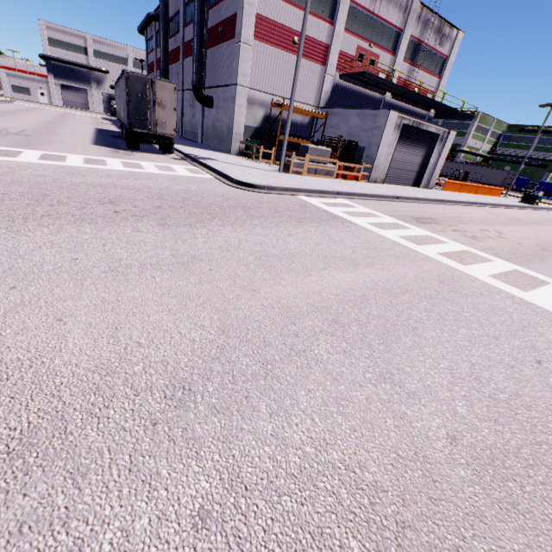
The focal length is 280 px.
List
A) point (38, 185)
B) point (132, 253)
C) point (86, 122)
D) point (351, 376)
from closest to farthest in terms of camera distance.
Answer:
point (351, 376)
point (132, 253)
point (38, 185)
point (86, 122)

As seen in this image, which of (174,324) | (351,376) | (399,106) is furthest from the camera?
(399,106)

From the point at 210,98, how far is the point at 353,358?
28.2 m

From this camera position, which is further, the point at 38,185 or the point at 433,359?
the point at 38,185

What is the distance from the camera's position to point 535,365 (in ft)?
12.6

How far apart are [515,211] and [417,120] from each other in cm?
1158

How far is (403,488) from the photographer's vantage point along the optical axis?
2109 mm

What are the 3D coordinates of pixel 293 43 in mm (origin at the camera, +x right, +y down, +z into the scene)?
(1372, -18041, 21422)

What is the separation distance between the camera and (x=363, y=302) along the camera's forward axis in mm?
4645

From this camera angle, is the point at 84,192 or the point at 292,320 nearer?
the point at 292,320

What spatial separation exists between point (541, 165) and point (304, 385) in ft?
307

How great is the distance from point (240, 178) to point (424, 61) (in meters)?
29.8

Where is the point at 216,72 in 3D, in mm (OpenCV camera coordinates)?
(-5226, -17784, 24062)

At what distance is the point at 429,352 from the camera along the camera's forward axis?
146 inches

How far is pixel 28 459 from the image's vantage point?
6.15 feet

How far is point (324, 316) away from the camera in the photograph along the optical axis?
4.05m

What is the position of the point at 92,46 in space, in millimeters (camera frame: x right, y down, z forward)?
(-40944, -51348, 61656)

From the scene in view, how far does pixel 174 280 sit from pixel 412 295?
14.0 feet

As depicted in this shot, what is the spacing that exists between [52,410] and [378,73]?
33.9 metres

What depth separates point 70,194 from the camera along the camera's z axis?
7168 mm

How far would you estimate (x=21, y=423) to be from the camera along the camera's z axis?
6.79 feet

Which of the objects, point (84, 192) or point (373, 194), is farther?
point (373, 194)

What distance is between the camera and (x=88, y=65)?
6197cm
